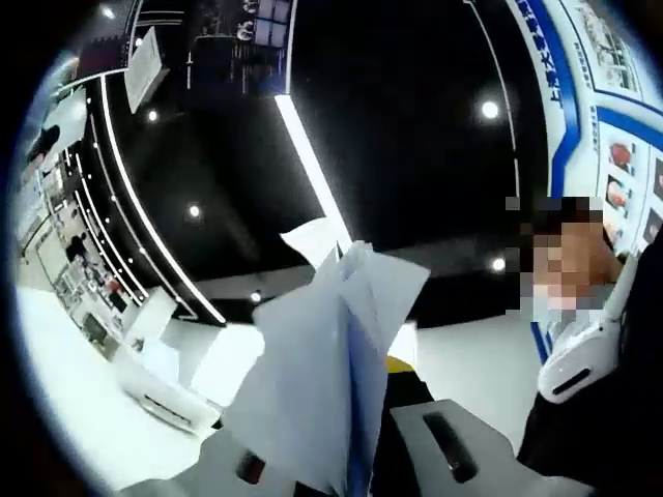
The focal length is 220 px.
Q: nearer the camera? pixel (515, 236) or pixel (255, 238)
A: pixel (515, 236)
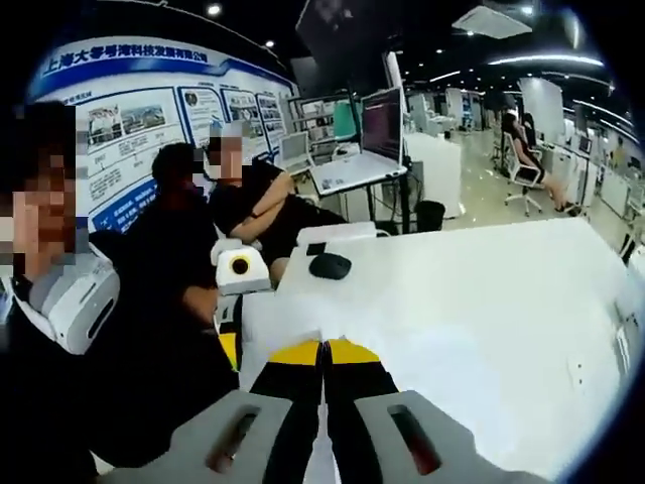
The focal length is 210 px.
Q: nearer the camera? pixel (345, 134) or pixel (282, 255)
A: pixel (282, 255)
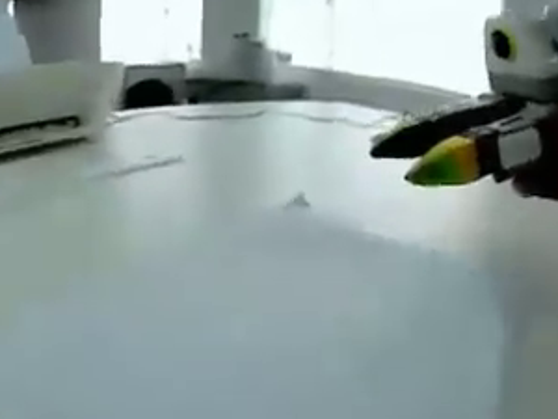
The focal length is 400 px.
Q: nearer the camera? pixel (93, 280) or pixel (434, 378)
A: pixel (434, 378)
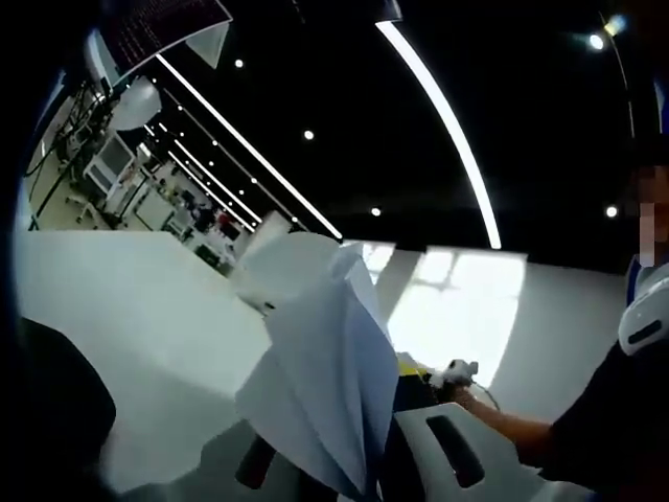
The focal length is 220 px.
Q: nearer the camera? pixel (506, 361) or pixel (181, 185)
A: pixel (506, 361)
